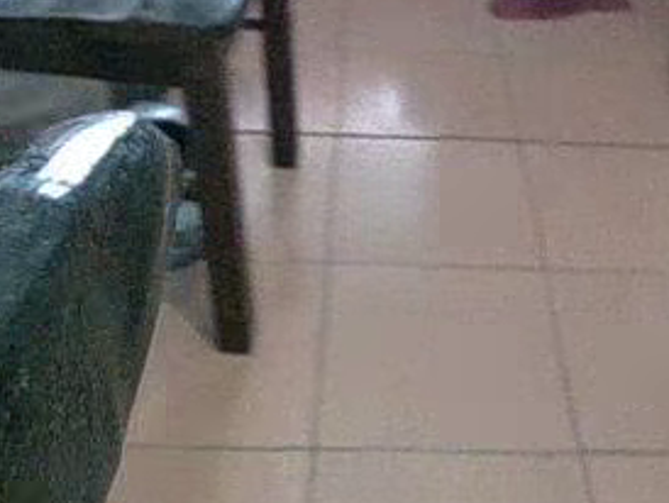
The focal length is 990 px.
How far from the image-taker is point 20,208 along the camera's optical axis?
0.08 m

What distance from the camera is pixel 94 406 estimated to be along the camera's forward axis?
0.263 feet

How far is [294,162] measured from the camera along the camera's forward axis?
1385 millimetres

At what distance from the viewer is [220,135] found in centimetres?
95.7

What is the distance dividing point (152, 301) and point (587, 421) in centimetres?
102.5

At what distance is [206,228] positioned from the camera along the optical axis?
3.372 feet

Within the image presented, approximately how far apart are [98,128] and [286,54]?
1234 mm

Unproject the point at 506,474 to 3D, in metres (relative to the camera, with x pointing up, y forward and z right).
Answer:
(-0.221, 1.022, 0.174)

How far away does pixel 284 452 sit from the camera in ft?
3.43

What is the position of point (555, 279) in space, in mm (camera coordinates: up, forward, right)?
(-34, 1217, 271)

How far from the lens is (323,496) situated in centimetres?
101.1

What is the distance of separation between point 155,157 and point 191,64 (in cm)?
82.5

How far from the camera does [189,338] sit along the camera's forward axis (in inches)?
45.58

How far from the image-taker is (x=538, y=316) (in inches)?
46.20

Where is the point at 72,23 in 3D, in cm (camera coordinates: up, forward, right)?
(20.1, 88.0, -22.9)
